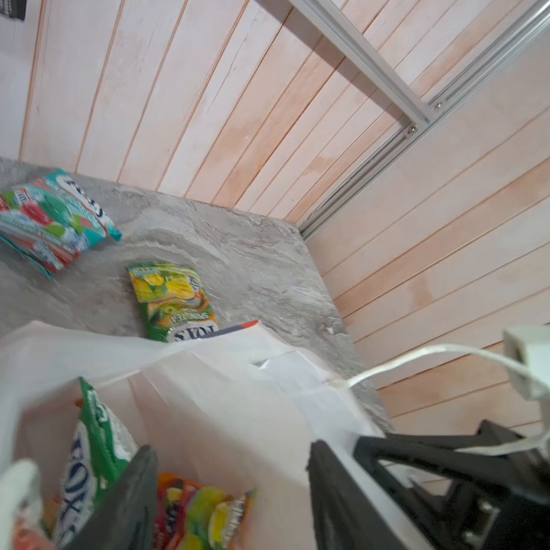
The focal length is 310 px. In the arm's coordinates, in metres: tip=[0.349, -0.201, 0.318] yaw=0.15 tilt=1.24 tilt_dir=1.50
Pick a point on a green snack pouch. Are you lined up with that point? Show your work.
Green snack pouch: at (175, 304)
Spot straight below the gripper: (53, 535)
Error right in the image ≈ 0.072 m
Error up in the image ≈ 0.256 m
Image right, in the arm's axes = (cos(yaw), sin(yaw)) = (cos(0.15), sin(0.15)) = (0.989, 0.149)
Image up, in the arm's axes = (-sin(yaw), cos(yaw)) = (-0.149, 0.989)
Move = error right × image right + error up × image up = 0.072 × (0.989, 0.149) + 0.256 × (-0.149, 0.989) = (0.033, 0.264) m
New position = tip + move = (0.349, -0.201) + (0.033, 0.264) = (0.382, 0.063) m
Distance to move = √(0.033² + 0.264²) = 0.266 m
Lined up (within 0.02 m)? 0.266 ≥ 0.02, so no
